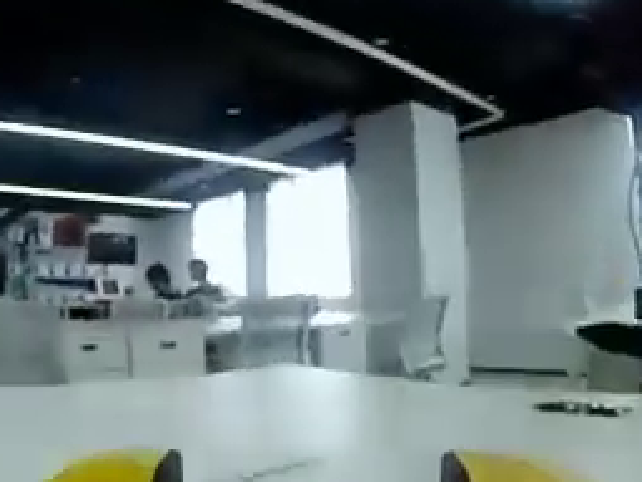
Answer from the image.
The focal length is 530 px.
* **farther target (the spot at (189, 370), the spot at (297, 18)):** the spot at (297, 18)
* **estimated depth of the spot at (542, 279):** 4.41 metres
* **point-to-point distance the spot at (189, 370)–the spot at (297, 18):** 2.22 metres
